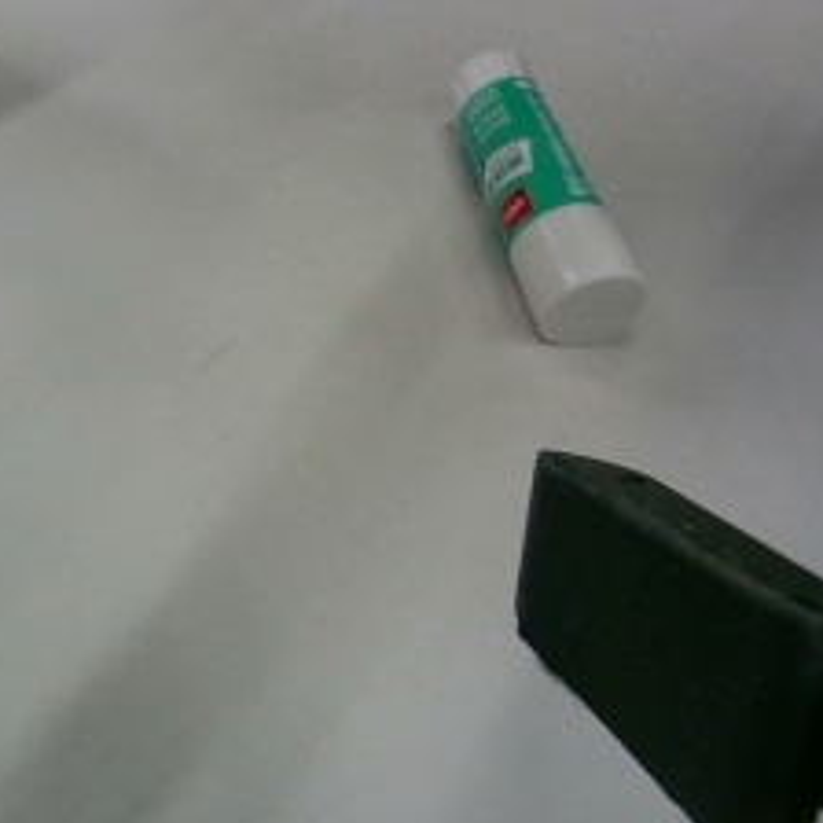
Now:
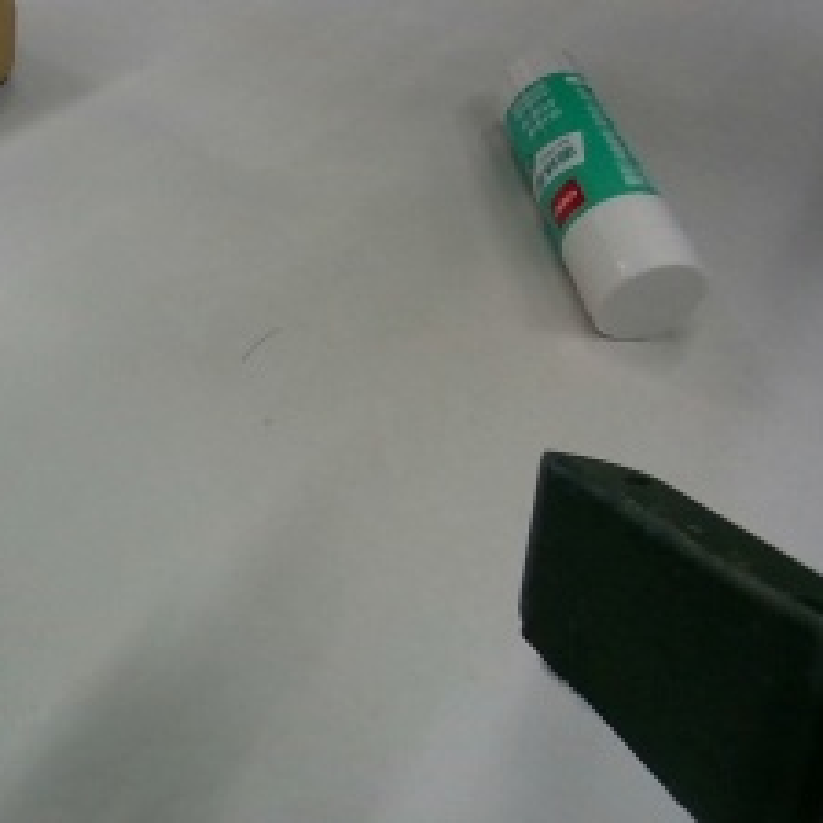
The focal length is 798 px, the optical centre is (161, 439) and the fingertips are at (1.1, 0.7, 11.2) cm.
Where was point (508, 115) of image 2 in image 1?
[461, 118]
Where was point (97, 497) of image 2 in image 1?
[70, 505]
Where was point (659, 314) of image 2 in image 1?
[601, 321]
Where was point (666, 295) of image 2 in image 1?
[608, 305]
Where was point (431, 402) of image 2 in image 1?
[385, 410]
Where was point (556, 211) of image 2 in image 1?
[505, 217]
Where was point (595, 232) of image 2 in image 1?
[542, 241]
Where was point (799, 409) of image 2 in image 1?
[731, 413]
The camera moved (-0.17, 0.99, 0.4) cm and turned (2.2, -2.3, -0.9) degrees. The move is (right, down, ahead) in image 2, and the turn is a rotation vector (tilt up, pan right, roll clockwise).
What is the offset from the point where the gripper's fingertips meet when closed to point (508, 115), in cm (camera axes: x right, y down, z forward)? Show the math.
Same point in image 1: (461, 118)
Lens distortion: small
Corrected for the turn = (461, 118) rotated by (-2.2, 2.3, 0.9) degrees = (498, 153)
Shift in y = 153 - 115 = 38 px
Pixels from centre = 153 - 439 = -286 px
Depth = (focal length * move down - pixels from centre * move ahead) / shift = (798 * 0.99 - (-286) * 0.4) / 38 = (790.02 - (-114.4)) / 38 = 904.42 / 38 = 23.8 cm
Right of the camera: about 10.5 cm
Down from the camera: about -9.7 cm
From the fingertips = (right, down, depth) - fingertips = (10.5, -9.7, 23.8) - (1.1, 0.7, 11.2) = (9.4, -10.4, 12.6) cm
Is that point where the fingertips would close? no
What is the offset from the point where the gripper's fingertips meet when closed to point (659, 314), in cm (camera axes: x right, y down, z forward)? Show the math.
Same point in image 1: (601, 321)
Lens distortion: small
Corrected for the turn = (601, 321) rotated by (-2.2, 2.3, 0.9) degrees = (643, 357)
Shift in y = 357 - 314 = 43 px
Pixels from centre = 357 - 439 = -82 px
Depth = (focal length * move down - pixels from centre * move ahead) / shift = (798 * 0.99 - (-82) * 0.4) / 43 = (790.02 - (-32.8)) / 43 = 822.82 / 43 = 19.1 cm
Right of the camera = (x - centre x) * depth / focal length = (659 - 161) * 19.1 / 798 = 11.9 cm
Down from the camera = (y - centre y) * depth / focal length = (314 - 439) * 19.1 / 798 = -3.0 cm
From the fingertips = (right, down, depth) - fingertips = (11.9, -3.0, 19.1) - (1.1, 0.7, 11.2) = (10.8, -3.7, 7.9) cm
Is that point where the fingertips would close? no
